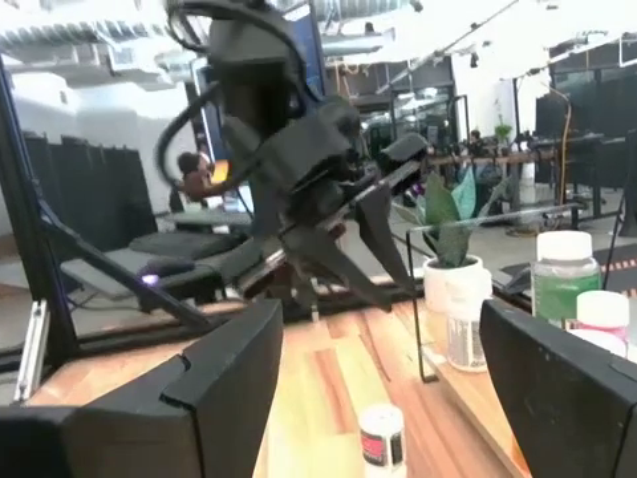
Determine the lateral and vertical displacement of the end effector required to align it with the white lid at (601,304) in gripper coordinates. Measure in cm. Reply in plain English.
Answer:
To line the gripper up with the white lid at (601,304) in its own frame, it should move 20.0 cm to the right and 11.7 cm down.
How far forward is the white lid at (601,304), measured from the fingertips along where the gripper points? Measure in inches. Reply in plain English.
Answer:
Along the tool axis, the white lid at (601,304) sits beyond the tool tip by 8.5 in.
